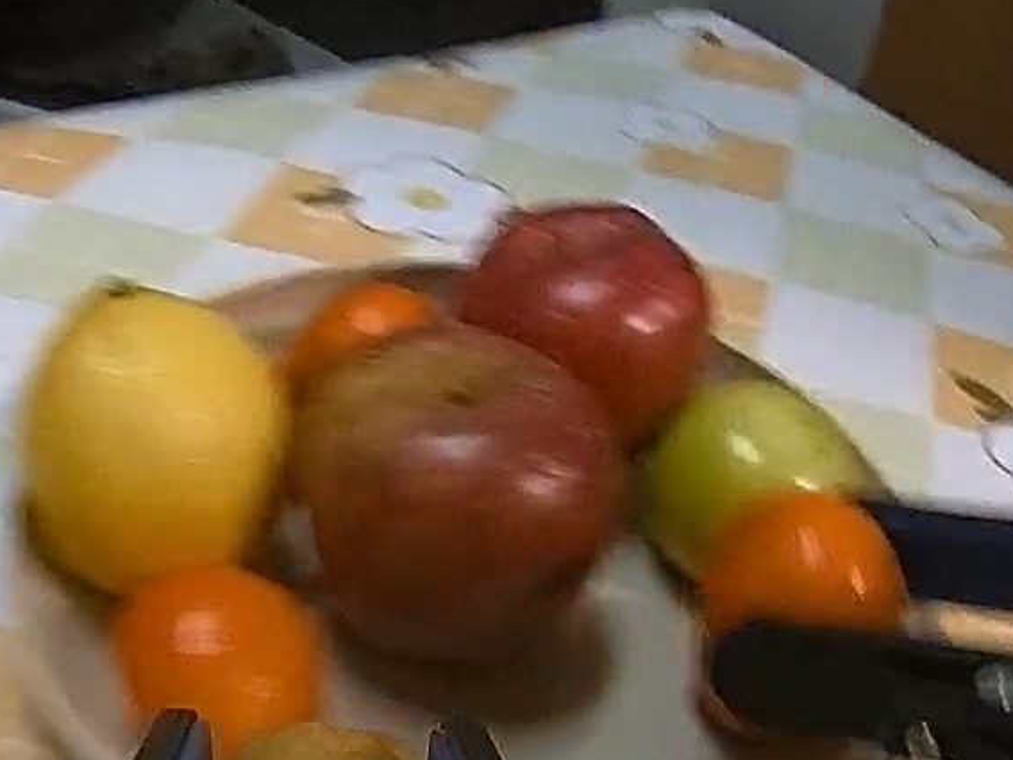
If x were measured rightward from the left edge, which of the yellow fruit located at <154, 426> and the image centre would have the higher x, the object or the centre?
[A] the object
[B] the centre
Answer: [B]
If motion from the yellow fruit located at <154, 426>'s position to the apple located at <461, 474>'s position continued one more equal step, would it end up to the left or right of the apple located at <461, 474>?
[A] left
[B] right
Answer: [B]
